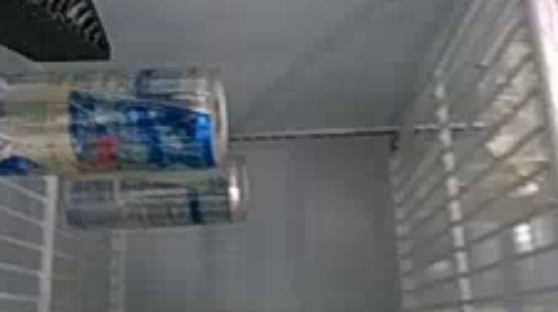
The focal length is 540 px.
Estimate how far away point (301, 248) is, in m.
0.557
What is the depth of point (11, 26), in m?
0.148
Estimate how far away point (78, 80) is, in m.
0.265
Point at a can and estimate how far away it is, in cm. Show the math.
Location: (93, 120)
Edges: (82, 71), (85, 172)
Span in pixels = sqrt((85 - 82)**2 + (172 - 71)**2) = 101 px
Actual span ~ 5.1 cm
Depth = focal length * actual span / span in pixels = 540 * 5.1 / 101 = 27.3 cm
